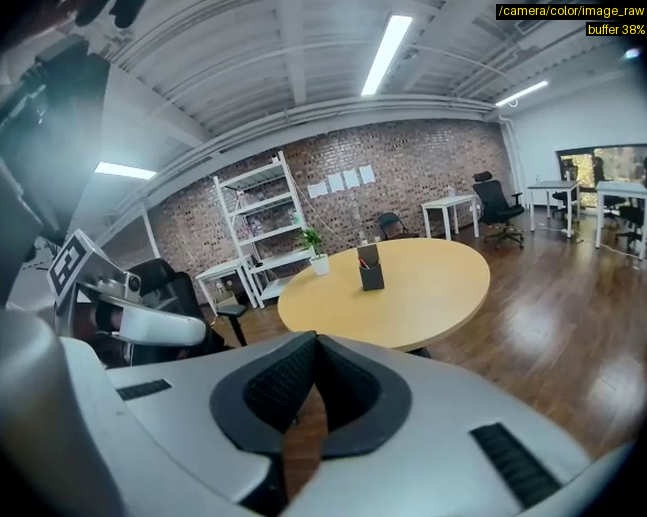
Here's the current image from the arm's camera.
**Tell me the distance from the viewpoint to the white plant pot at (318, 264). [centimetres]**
The white plant pot at (318, 264) sits about 92 cm away.

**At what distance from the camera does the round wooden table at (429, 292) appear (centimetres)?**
50 cm, roughly.

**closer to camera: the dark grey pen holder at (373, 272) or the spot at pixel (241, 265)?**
Closer: the dark grey pen holder at (373, 272)

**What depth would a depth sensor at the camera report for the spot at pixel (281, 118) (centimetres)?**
The depth is 183 cm.

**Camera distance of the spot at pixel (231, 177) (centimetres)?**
It's about 236 cm away.

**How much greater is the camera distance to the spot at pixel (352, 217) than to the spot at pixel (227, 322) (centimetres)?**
By about 51 cm.

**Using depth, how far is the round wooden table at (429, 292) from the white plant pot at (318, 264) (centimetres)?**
Straight line: 57 cm.

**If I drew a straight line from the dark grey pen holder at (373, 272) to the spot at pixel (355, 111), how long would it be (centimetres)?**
About 280 cm, straight-line.

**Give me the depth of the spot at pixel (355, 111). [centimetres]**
Looks like 206 cm.

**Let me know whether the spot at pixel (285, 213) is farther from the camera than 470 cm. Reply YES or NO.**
NO.

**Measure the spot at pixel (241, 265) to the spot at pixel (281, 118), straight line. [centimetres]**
Around 218 cm.

